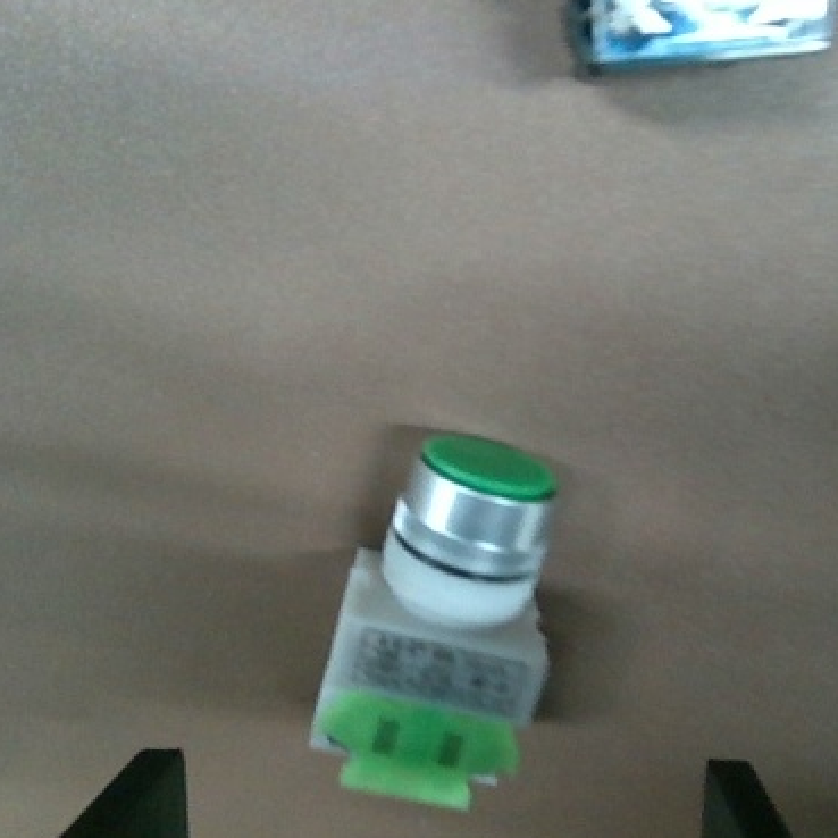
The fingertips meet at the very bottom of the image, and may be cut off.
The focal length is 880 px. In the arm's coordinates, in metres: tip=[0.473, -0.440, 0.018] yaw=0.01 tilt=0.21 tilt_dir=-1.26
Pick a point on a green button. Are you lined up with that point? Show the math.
Green button: at (441, 616)
Spot straight below the gripper: (447, 810)
Error right in the picture ≈ 0.000 m
Error up in the picture ≈ 0.040 m
Picture right, in the arm's axes = (cos(yaw), sin(yaw)) = (cos(0.01), sin(0.01)) = (1.000, 0.010)
Picture up, in the arm's axes = (-sin(yaw), cos(yaw)) = (-0.010, 1.000)
Move = error right * picture right + error up * picture up = 0.000 * (1.000, 0.010) + 0.040 * (-0.010, 1.000) = (0.000, 0.040) m
Goal = tip + move = (0.473, -0.440) + (0.000, 0.040) = (0.473, -0.400) m
Length of the move = sqrt(0.000^2 + 0.040^2) = 0.040 m
Lined up (within 0.02 m)? 0.040 >= 0.02, so no
